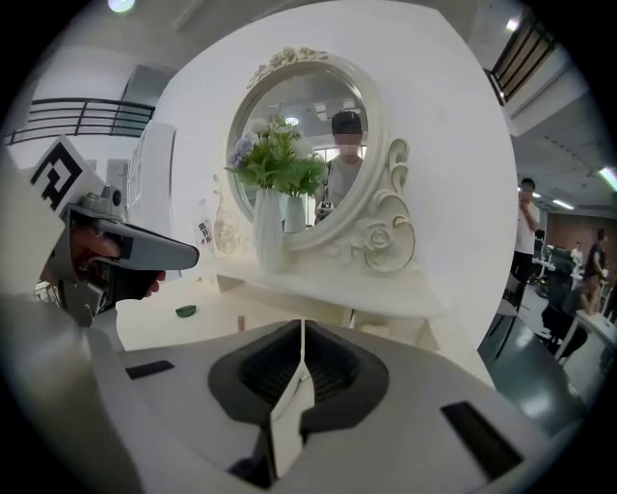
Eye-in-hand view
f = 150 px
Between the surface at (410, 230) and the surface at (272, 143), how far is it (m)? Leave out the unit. 0.351
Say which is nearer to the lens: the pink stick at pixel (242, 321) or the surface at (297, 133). surface at (297, 133)
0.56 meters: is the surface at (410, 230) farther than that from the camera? no
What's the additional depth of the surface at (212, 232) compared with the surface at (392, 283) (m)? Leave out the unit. 0.182
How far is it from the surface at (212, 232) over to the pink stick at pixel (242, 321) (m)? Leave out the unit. 0.350
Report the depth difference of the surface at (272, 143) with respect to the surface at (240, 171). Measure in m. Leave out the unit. -0.042
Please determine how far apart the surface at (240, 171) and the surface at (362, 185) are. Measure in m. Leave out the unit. 0.284
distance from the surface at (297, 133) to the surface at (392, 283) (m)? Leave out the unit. 0.391
